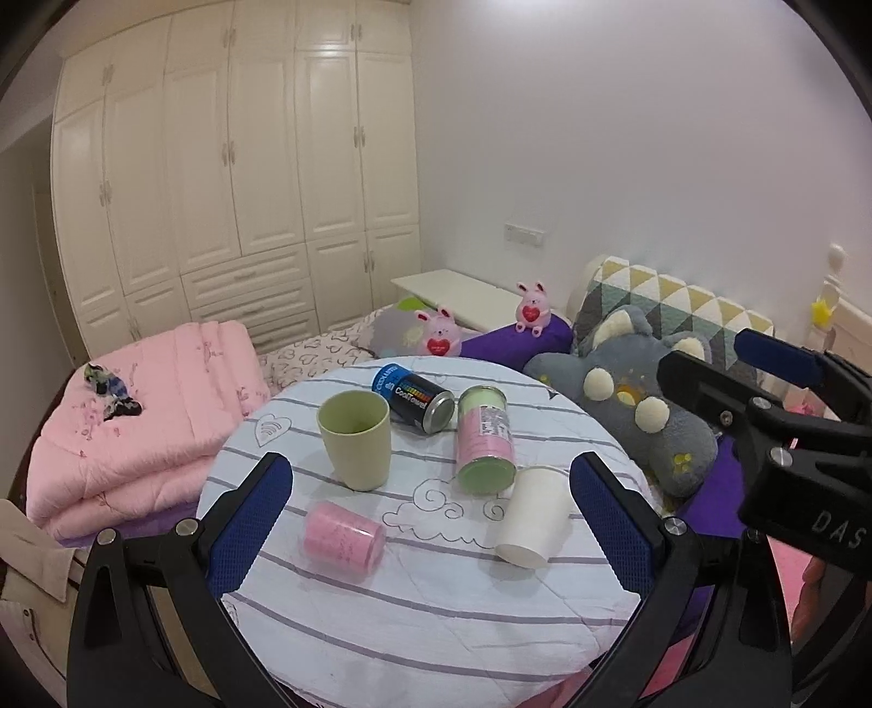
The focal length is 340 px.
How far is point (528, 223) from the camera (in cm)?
141.4
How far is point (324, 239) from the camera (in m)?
1.903
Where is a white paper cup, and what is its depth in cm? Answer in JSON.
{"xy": [531, 532], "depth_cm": 25.9}
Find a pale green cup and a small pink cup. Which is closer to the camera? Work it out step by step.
Pale green cup: pixel (352, 419), depth ≈ 39.1 cm
Small pink cup: pixel (343, 539), depth ≈ 26.0 cm
Depths: 26.0 < 39.1
Closer: small pink cup
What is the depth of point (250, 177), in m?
1.491
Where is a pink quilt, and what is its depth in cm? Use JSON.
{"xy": [195, 377], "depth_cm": 92.0}
